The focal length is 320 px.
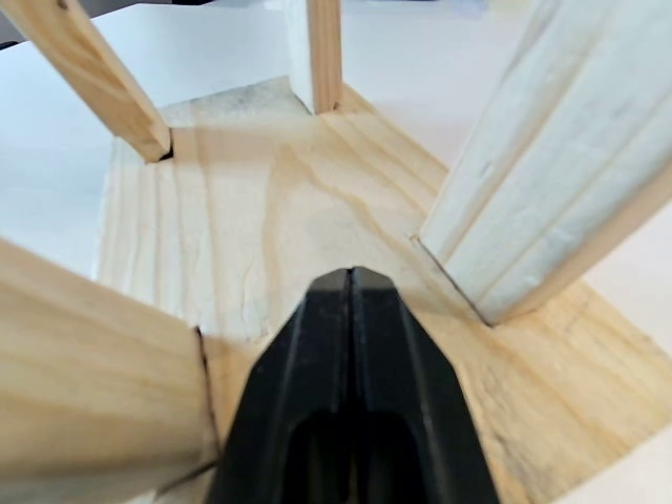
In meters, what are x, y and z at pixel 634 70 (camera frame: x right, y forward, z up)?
(0.049, 0.052, 0.033)

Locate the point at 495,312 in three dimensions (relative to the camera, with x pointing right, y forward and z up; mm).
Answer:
(44, 91, -13)

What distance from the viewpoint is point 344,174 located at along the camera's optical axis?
14.3 centimetres

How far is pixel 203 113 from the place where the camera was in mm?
185

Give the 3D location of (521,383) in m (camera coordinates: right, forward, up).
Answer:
(0.048, 0.084, -0.031)

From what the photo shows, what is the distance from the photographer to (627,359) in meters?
0.084

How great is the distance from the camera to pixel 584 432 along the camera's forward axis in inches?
2.99

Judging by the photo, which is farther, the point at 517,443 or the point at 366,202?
the point at 366,202

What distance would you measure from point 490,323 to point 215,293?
0.285 ft

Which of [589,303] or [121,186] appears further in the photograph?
[121,186]

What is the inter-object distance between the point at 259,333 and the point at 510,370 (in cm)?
7.2

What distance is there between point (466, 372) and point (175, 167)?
0.504 ft

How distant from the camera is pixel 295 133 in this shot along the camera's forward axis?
0.166 metres

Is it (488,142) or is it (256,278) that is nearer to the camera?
(488,142)

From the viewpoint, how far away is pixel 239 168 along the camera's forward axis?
150 millimetres

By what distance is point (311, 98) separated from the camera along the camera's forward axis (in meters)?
0.171

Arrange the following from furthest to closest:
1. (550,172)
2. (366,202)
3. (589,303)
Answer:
(366,202)
(589,303)
(550,172)

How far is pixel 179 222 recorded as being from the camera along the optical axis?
13.0 centimetres

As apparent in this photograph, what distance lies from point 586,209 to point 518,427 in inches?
2.10

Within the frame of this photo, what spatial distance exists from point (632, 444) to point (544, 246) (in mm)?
52

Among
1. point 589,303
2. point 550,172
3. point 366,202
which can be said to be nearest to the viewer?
point 550,172

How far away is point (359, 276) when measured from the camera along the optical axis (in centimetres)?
8.0

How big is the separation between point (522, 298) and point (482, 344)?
1.7cm
